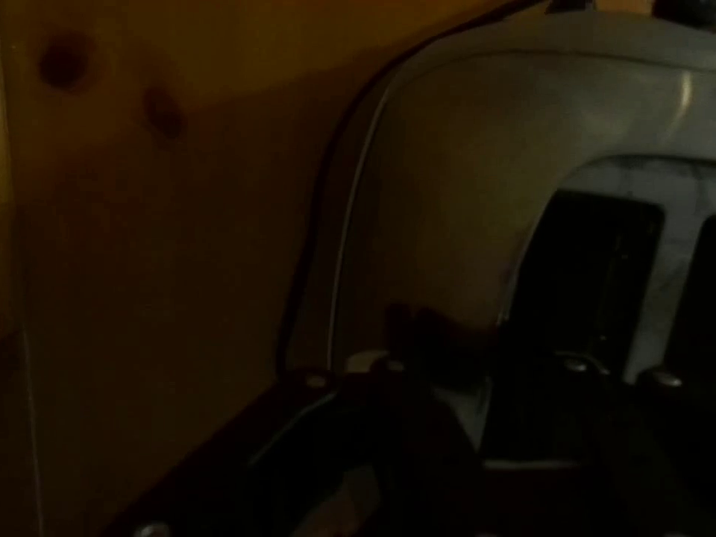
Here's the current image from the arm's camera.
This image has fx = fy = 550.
Estimate the depth separation of the spot at pixel (288,107) relative to the spot at pixel (470,221).
1: 25.3 cm 2: 14.5 cm 3: 8.3 cm 4: 4.8 cm
-> 2
Report the depth value at the toaster at (451,187).
1: 61.8 cm 2: 31.6 cm 3: 16.1 cm
-> 3
Judging by depth only, is the spot at pixel (5,370) nearer to the viewer than the spot at pixel (550,156)?
1: No 2: Yes
-> 1
